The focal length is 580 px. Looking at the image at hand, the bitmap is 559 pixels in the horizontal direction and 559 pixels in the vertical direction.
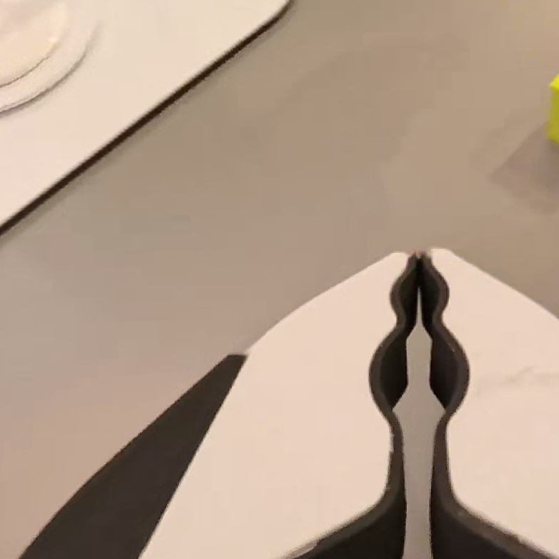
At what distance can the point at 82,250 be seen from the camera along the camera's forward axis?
23.4 cm

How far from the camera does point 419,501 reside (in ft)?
0.494

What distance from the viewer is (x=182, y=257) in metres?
0.217

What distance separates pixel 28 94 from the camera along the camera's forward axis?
270mm

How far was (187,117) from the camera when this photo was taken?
0.815 feet

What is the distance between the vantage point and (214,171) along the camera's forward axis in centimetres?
23.1

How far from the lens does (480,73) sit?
210 millimetres

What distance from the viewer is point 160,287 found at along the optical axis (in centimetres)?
21.4
